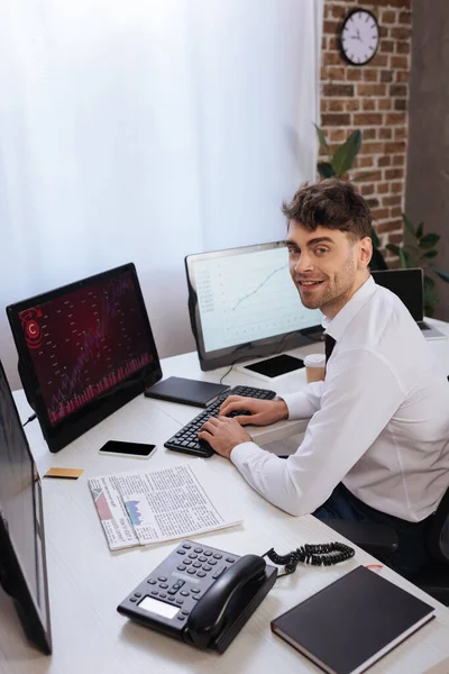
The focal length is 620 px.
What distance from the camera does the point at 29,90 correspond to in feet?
7.50

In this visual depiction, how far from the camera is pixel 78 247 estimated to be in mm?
2498

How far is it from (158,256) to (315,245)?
1308 mm

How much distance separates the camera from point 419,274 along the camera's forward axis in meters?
2.49

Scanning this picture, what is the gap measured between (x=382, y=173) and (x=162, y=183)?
1570mm

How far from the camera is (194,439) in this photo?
164 cm

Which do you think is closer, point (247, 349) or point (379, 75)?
point (247, 349)

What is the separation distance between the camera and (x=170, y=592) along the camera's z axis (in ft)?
3.43

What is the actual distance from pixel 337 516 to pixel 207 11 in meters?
2.13

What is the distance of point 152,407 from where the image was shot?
1934 mm

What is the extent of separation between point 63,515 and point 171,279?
156cm

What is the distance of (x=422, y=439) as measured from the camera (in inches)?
56.7

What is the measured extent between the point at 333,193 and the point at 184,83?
1.41 m

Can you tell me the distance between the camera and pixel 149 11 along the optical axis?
2467 mm

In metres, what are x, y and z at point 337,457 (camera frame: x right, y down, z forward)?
(0.24, 0.25, 1.30)

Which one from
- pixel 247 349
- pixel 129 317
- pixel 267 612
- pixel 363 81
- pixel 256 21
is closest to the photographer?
pixel 267 612

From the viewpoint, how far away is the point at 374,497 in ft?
4.99

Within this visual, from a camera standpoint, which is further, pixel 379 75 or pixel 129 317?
pixel 379 75

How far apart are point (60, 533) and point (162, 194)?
5.62 ft

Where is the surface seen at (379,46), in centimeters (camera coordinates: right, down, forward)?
(85, -159, 339)

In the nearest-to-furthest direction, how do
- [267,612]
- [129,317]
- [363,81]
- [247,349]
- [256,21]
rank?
[267,612]
[129,317]
[247,349]
[256,21]
[363,81]

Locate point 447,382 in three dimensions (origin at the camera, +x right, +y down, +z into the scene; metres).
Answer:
(0.55, 0.11, 1.52)

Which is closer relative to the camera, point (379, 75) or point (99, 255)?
point (99, 255)
